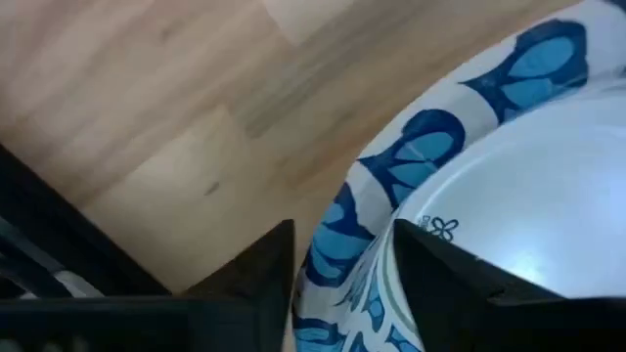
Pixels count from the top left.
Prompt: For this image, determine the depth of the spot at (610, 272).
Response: Roughly 12.7 centimeters.

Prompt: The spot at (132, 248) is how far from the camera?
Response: Roughly 15.2 centimeters.

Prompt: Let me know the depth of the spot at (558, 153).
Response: 10.5 centimeters or so.

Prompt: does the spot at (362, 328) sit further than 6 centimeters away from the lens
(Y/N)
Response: Y

